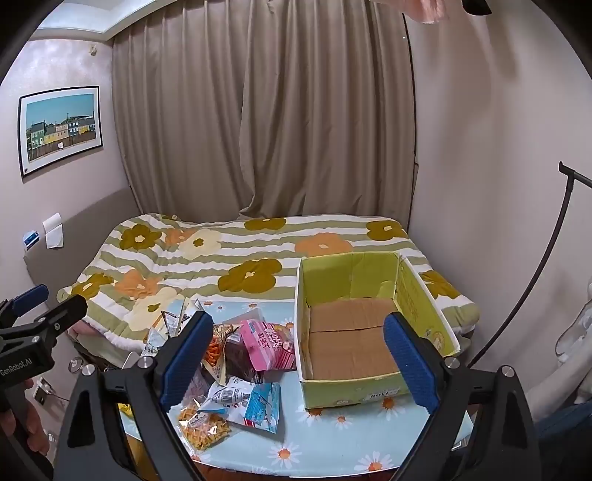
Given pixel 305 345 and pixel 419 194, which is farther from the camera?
pixel 419 194

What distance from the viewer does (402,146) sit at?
127.1cm

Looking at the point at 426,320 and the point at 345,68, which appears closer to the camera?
the point at 426,320

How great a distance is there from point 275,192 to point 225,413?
4.633ft

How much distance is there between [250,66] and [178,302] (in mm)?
1344

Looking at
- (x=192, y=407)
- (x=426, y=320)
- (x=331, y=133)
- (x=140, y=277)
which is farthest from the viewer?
(x=331, y=133)

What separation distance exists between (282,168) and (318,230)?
0.495 m

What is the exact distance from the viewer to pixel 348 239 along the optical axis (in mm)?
1224

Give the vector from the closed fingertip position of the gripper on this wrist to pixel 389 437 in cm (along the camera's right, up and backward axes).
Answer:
(15.5, -27.2, -13.0)

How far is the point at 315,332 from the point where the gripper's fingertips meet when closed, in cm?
38.3

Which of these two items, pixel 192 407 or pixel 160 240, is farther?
pixel 160 240

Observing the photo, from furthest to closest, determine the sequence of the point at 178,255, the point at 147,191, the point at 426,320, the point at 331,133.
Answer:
the point at 147,191 > the point at 331,133 > the point at 178,255 > the point at 426,320

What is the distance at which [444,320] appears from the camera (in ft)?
1.033

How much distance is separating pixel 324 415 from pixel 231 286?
0.716 meters

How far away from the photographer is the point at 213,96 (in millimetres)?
1175

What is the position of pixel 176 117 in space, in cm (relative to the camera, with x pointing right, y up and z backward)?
(-87.3, 98.6, -126.9)

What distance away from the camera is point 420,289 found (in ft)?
1.354

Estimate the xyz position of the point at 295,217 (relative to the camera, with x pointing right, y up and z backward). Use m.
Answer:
(-0.006, 0.228, -1.459)

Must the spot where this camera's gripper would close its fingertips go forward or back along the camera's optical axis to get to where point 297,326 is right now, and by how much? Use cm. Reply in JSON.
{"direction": "forward", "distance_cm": 22.4}

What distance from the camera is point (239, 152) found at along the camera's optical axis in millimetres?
1309

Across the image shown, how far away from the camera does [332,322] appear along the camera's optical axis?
0.502m

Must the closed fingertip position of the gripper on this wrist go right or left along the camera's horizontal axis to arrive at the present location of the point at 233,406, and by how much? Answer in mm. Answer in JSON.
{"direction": "left", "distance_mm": 102}

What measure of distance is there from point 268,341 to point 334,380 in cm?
16.1

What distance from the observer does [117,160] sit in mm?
1276

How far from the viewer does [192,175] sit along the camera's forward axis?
1.527 meters

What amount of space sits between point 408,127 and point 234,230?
133.0cm

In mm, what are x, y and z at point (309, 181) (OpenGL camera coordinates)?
(92, 488, -1499)
